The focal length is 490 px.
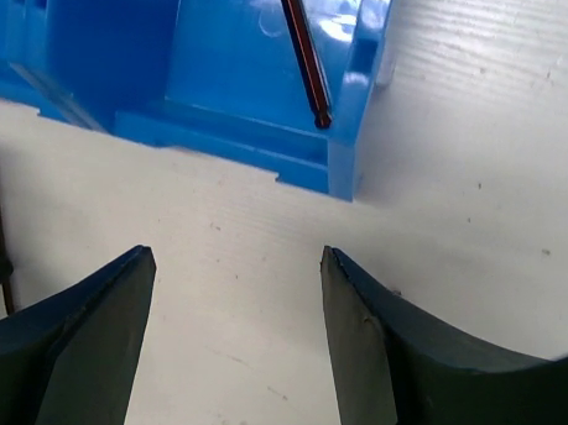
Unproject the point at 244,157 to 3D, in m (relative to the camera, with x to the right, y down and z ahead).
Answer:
(-0.021, -0.029, 0.253)

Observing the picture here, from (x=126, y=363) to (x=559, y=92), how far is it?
0.249m

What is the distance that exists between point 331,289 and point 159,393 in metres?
0.292

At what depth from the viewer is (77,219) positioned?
0.356 m

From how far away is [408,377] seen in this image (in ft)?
0.221

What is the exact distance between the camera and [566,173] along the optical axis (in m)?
0.264

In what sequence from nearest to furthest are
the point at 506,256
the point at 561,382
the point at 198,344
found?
the point at 561,382 → the point at 506,256 → the point at 198,344

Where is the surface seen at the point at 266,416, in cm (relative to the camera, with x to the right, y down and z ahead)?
(-1.3, 14.8, 35.2)

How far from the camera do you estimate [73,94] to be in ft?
0.779

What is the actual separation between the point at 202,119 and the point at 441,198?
151mm

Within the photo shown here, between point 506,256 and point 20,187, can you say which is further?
point 20,187

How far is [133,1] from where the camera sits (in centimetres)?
25.6

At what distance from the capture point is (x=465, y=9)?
10.14 inches

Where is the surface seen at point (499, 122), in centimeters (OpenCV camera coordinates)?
(11.6, -4.9, 26.6)

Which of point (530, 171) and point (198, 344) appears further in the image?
point (198, 344)

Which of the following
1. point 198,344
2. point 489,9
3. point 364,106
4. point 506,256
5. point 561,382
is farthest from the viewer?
point 198,344

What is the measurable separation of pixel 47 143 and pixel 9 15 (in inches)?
6.02

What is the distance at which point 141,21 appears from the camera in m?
0.268

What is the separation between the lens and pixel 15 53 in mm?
212

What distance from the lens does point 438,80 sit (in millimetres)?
269

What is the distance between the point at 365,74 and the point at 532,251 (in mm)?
163

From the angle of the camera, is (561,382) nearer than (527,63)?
Yes

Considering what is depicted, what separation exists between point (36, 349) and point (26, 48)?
188mm
